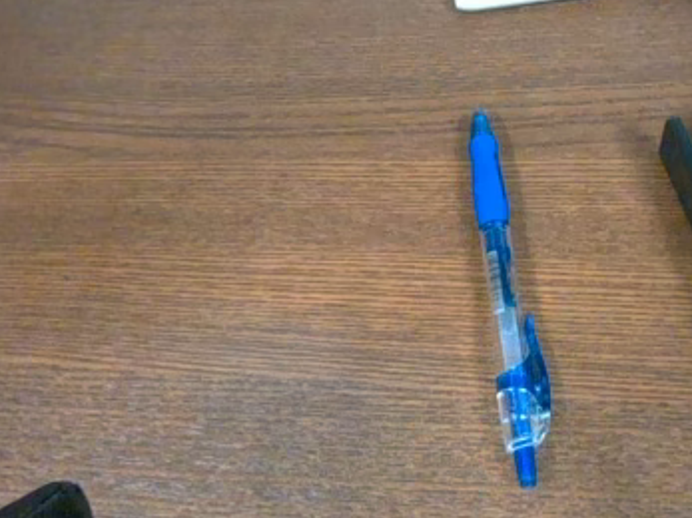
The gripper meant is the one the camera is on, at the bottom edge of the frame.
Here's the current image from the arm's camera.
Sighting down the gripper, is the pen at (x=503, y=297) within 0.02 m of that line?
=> No
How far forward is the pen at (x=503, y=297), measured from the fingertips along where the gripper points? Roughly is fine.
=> Roughly 12 cm
